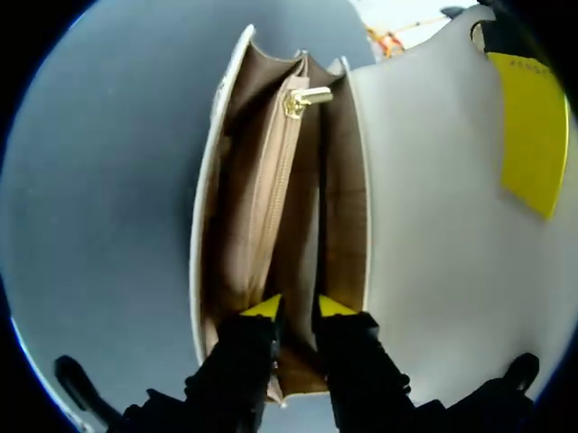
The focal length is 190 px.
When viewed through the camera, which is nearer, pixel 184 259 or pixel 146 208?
pixel 146 208

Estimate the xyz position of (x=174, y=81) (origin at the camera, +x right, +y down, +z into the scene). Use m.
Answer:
(-0.121, -0.140, 0.119)

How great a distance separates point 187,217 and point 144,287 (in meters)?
0.075

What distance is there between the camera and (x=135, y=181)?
0.374 feet

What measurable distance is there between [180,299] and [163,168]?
0.117 metres

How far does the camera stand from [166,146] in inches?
5.04

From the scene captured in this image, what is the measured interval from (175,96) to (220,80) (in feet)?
0.169

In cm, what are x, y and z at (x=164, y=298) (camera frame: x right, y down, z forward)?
(-11.9, 6.6, 13.2)

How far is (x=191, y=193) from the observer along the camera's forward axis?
14.6 centimetres

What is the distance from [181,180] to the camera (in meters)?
0.140

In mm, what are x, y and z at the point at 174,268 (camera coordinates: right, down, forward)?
(-107, 38, 139)

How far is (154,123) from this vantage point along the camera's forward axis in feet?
0.384

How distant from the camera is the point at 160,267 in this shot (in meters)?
0.131

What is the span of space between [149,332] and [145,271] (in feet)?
0.205

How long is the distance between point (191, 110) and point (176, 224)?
0.349 ft

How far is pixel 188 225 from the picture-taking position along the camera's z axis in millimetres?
146

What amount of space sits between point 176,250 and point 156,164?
7.6 cm

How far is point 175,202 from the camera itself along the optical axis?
138 millimetres

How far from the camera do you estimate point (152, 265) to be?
0.414 ft

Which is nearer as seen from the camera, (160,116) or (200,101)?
(160,116)
